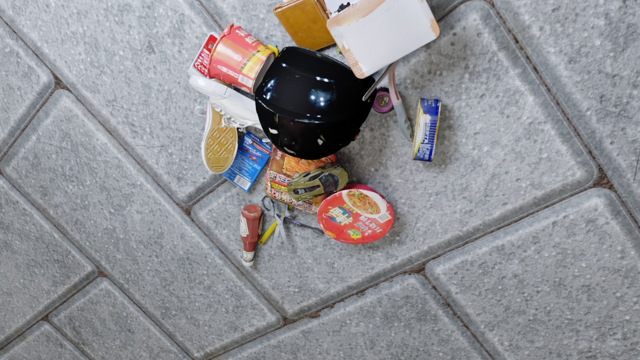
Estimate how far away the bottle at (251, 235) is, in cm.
133.2
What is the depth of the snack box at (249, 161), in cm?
122.9
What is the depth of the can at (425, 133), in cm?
102.6
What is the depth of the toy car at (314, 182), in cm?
110.0
